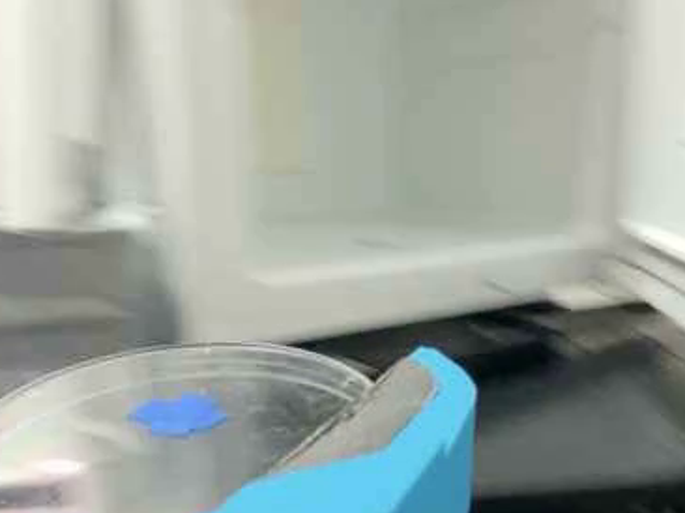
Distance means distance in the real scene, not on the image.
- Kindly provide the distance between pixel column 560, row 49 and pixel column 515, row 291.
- 7.2 in
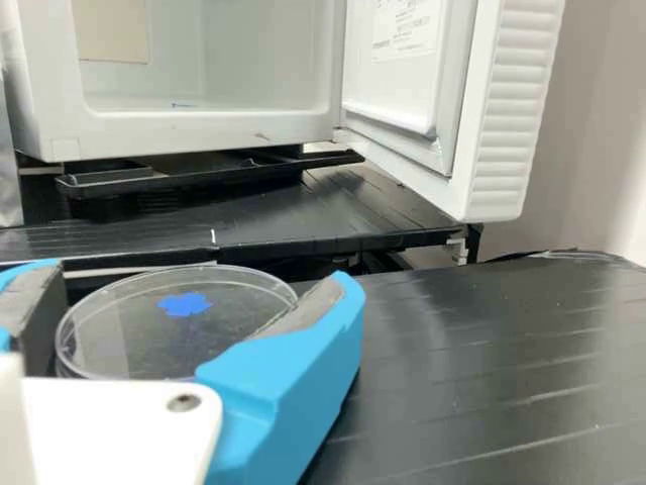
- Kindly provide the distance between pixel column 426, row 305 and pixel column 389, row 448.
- 3.6 in
